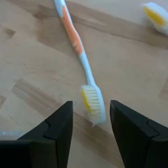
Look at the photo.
Relative to where the gripper currently aims, the orange-and-white toothbrush at (84, 61) lies 6 millimetres left and 23 millimetres up.
The gripper's remaining advance to be level with the orange-and-white toothbrush at (84, 61) is 50 millimetres.
